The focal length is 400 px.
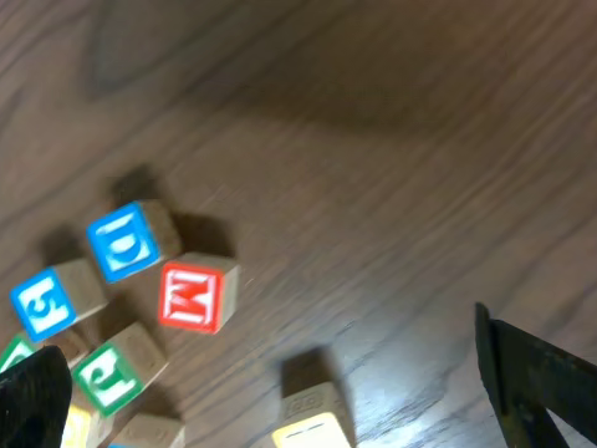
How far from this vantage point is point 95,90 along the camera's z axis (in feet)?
0.697

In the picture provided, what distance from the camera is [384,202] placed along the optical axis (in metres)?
0.202

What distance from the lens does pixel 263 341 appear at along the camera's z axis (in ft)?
0.701

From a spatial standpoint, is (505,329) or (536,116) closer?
(505,329)

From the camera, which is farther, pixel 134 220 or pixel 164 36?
pixel 164 36

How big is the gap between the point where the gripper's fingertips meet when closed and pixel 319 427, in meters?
0.107

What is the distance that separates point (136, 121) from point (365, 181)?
0.126 meters

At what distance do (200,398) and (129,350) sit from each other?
0.050 metres

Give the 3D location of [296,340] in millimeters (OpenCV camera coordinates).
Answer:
(-1, 61, 212)

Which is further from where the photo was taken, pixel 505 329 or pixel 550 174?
pixel 550 174

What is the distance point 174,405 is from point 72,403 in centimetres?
5.3

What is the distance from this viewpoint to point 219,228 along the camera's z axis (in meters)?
0.211

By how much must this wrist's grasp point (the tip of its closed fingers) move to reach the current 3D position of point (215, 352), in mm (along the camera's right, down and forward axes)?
(-36, 36, 122)

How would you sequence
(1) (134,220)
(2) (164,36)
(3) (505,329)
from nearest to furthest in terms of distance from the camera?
(3) (505,329) → (1) (134,220) → (2) (164,36)

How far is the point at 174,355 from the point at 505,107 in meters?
0.209

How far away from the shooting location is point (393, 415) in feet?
0.688

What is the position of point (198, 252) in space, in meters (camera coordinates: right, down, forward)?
(-0.054, 0.015, 0.213)

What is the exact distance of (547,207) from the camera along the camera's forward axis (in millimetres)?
195

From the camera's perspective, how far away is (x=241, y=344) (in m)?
0.215

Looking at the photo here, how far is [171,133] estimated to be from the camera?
21.0 cm

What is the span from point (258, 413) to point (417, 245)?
12.3 cm

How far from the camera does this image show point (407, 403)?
0.684ft

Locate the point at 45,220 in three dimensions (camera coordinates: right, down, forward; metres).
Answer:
(-0.148, -0.002, 0.222)

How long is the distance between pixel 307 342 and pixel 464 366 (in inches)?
3.02

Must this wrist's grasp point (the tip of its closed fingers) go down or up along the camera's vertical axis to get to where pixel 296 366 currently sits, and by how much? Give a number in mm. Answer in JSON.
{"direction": "down", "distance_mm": 40}

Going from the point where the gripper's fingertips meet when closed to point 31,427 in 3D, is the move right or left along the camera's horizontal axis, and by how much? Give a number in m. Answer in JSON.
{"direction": "left", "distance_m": 0.046}

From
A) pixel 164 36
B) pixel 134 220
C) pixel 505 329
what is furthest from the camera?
pixel 164 36
